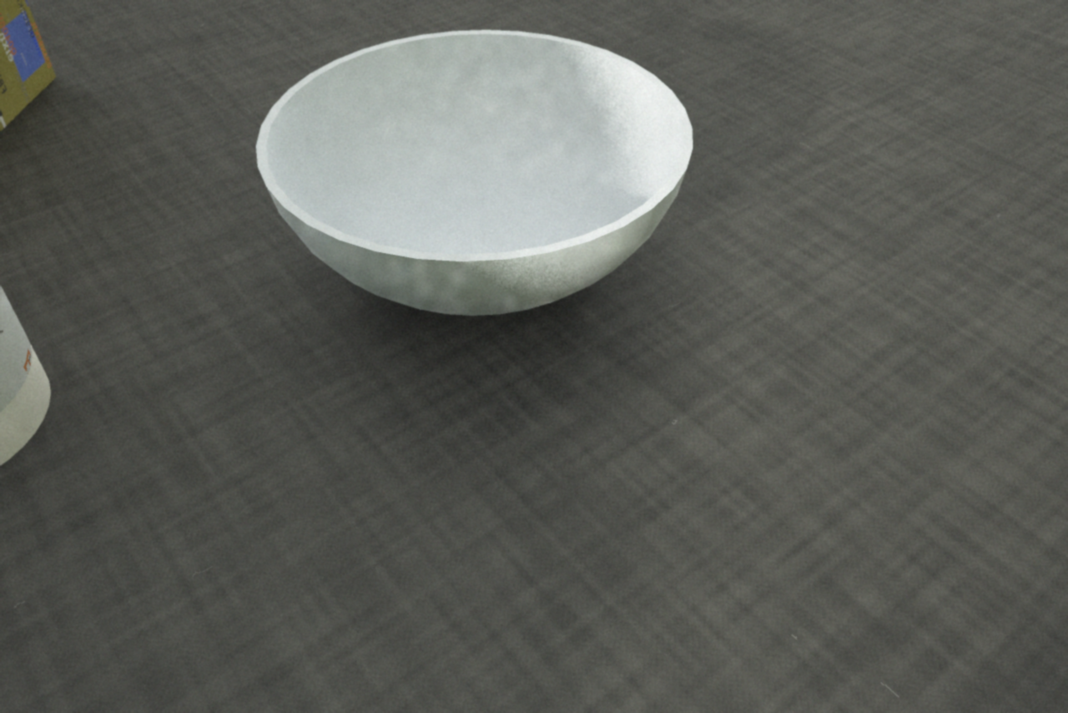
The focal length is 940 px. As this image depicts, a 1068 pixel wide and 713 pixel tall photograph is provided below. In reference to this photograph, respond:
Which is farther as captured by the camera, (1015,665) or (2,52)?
(2,52)

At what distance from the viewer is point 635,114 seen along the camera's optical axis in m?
0.327

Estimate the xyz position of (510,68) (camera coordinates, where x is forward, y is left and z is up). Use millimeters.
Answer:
(348, 9, 107)

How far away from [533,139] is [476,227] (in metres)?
0.046

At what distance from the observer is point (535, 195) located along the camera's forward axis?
1.129ft

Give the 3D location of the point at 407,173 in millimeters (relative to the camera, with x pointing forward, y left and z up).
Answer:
(346, 46, 67)

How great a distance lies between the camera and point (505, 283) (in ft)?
0.841

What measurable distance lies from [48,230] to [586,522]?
227 millimetres

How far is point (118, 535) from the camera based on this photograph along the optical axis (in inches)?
9.57

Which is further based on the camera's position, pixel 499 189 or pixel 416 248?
pixel 499 189

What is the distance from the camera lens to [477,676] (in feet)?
0.706

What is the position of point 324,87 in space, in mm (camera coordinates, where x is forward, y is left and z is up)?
(324, 72, 93)

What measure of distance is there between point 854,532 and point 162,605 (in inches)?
6.87

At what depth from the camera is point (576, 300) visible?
12.18 inches

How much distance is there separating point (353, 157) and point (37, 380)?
0.420 ft

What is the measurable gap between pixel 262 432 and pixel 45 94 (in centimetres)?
23.6

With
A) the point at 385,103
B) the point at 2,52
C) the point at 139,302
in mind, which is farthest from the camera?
the point at 2,52

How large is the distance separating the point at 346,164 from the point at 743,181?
0.486ft

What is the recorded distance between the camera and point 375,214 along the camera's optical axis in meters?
0.332

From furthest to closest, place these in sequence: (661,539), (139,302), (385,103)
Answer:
(385,103), (139,302), (661,539)

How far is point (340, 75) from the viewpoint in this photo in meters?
0.328

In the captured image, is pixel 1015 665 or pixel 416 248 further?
pixel 416 248

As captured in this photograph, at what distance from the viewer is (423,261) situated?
24.9 centimetres
